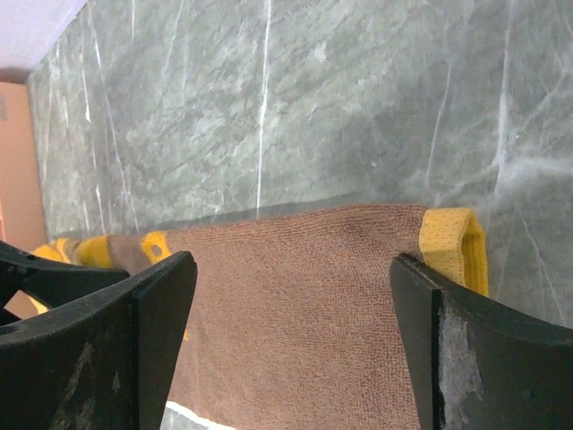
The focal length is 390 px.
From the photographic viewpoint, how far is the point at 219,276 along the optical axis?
231 millimetres

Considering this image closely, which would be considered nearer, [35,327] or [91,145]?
[35,327]

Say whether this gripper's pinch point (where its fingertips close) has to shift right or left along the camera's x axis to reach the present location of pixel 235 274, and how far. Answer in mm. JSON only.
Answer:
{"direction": "left", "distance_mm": 31}

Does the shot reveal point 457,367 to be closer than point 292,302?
Yes

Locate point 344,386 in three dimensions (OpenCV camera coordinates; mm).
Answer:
(26, 77, 173)

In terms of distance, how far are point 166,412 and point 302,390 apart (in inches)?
6.60

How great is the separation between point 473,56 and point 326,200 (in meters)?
0.081

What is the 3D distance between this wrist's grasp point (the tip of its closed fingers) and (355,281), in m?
0.033

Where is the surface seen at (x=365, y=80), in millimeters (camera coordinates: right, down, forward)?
(32, -55, 155)

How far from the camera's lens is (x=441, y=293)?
94 mm

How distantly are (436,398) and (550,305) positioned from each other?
0.053 metres

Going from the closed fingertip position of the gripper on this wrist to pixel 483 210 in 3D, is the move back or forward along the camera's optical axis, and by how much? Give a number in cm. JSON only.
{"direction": "back", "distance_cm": 2.2}

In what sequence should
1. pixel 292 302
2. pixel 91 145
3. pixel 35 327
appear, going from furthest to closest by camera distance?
1. pixel 91 145
2. pixel 292 302
3. pixel 35 327

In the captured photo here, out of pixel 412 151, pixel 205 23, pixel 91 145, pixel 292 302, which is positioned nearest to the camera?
pixel 412 151

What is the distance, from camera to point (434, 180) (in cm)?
13.9

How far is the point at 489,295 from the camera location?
129mm

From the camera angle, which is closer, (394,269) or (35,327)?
(35,327)

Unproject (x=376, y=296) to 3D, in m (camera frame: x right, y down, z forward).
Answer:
(0.037, 0.033, 0.159)

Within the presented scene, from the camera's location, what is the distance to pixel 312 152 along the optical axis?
17.9 cm

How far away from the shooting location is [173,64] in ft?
0.839

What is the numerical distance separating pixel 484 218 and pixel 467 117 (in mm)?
35

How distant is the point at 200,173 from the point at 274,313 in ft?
0.328

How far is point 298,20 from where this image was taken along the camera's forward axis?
177mm

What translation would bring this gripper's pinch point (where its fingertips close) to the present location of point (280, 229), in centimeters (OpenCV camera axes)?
(-0.5, -1.1, 4.5)

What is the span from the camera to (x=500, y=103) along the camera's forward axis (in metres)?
0.121

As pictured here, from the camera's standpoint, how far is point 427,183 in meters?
0.141

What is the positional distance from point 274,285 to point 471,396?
0.134m
